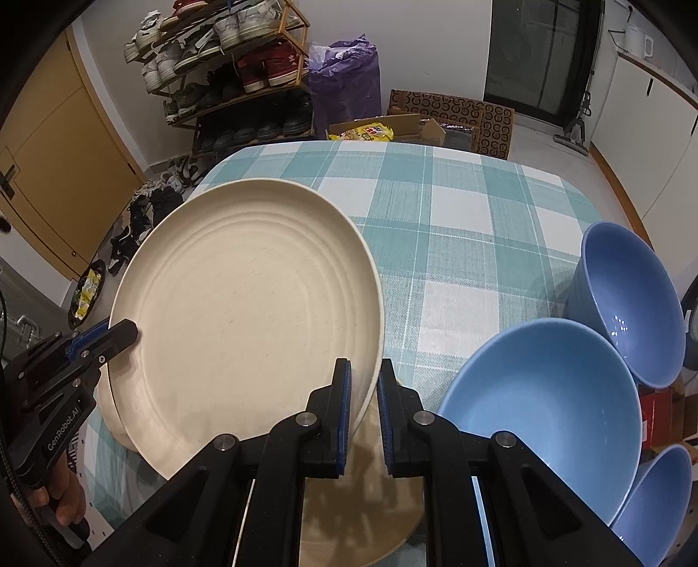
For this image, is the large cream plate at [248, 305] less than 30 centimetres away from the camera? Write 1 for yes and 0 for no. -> 1
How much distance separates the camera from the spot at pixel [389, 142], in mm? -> Looks like 379 millimetres.
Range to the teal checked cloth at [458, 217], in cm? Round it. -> It's roughly 29 centimetres from the lens.
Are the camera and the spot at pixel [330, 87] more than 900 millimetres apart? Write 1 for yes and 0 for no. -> 0
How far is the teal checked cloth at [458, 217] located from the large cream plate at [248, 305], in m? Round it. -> Looks like 0.25 metres.
